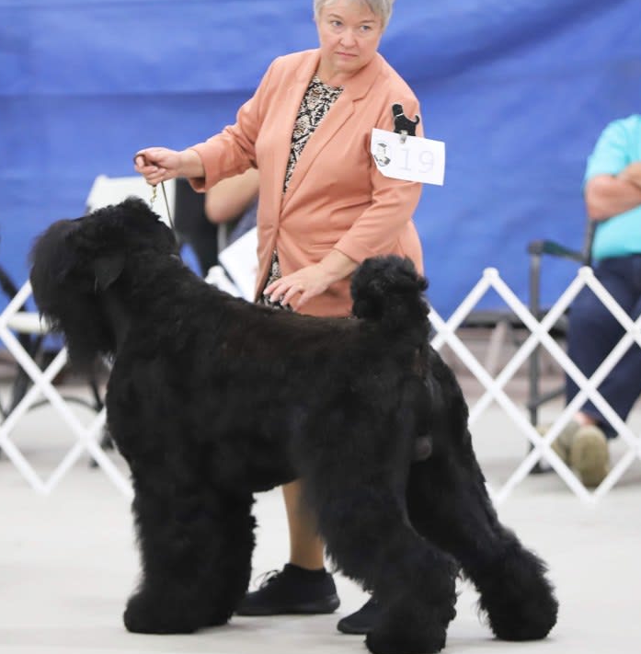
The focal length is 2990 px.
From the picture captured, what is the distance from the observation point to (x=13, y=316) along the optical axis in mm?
12185

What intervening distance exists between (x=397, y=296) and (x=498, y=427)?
8350 mm

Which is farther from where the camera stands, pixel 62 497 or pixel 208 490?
pixel 62 497

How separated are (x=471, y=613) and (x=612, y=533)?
7.09 ft

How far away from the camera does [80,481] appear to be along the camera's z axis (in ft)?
38.4

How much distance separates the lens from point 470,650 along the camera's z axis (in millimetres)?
6345

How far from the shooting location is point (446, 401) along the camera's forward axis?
6356 mm

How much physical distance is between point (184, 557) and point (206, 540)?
6cm

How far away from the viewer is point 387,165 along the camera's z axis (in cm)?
678

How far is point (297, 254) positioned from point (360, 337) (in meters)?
0.90

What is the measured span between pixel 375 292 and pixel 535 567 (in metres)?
0.76

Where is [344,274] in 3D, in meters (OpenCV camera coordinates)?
(0.05, -0.12, 6.86)

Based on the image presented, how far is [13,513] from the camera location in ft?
33.5

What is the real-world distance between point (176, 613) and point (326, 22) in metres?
1.39

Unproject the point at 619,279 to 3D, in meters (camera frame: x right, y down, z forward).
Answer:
(1.14, -0.18, 11.38)

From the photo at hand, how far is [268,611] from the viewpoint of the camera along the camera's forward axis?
7.31 metres

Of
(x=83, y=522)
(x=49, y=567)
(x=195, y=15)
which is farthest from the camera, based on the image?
(x=195, y=15)

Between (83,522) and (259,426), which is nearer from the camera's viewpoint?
(259,426)

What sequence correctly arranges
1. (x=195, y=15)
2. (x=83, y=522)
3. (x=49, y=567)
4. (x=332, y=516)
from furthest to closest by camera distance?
(x=195, y=15), (x=83, y=522), (x=49, y=567), (x=332, y=516)

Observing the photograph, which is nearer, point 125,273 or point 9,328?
point 125,273

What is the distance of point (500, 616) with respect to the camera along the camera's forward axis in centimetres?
651

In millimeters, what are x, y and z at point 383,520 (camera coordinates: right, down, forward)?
(126, 389, 6024)

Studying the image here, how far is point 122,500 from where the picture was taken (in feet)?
35.2
